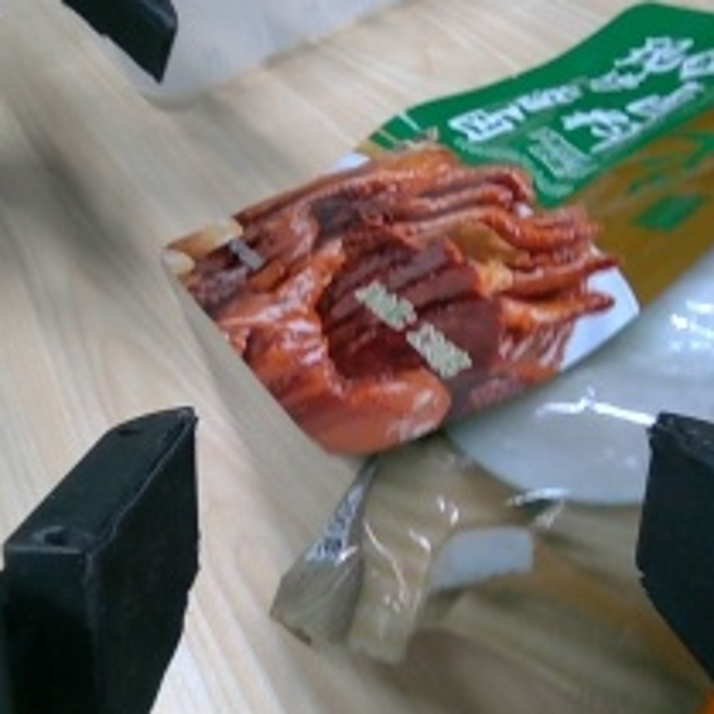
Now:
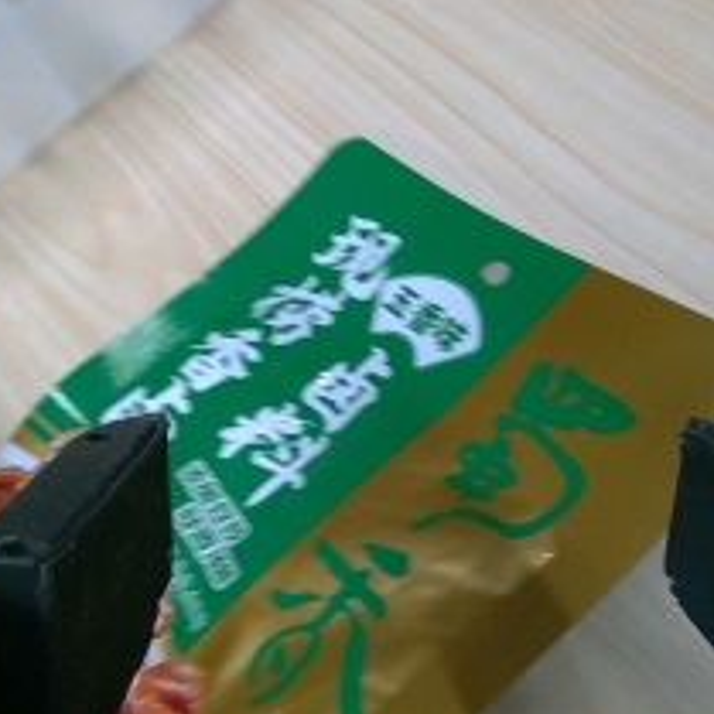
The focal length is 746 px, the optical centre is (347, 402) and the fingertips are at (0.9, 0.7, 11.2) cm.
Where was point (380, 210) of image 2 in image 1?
[675, 29]
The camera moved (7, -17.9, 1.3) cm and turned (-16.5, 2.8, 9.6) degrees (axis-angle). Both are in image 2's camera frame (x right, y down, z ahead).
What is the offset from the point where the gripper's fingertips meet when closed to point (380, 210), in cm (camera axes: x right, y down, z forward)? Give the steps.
In image 1: (675, 29)
Lens distortion: small
Corrected for the turn = (675, 29) rotated by (16.5, -2.8, -9.6) degrees = (602, -345)
Parallax in y = -345 − 210 = -555 px
Pixels from centre = -345 − 402 = -747 px
Depth = (focal length × move down − pixels from centre × move ahead) ÷ parallax = (746 × (-17.9) − (-747) × 1.3) ÷ (-555) = (-13353.4 − (-971.1)) ÷ (-555) = -12382.3 ÷ (-555) = 22.3 cm
Right of the camera = (x − centre x) × depth ÷ focal length = (380 − 347) × 22.3 ÷ 746 = 1.0 cm
Down from the camera = (y − centre y) × depth ÷ focal length = (210 − 402) × 22.3 ÷ 746 = -5.7 cm
Offset = (right, down, depth) − fingertips = (1.0, -5.7, 22.3) − (0.9, 0.7, 11.2) = (0.1, -6.4, 11.1) cm
Between the fingers? no
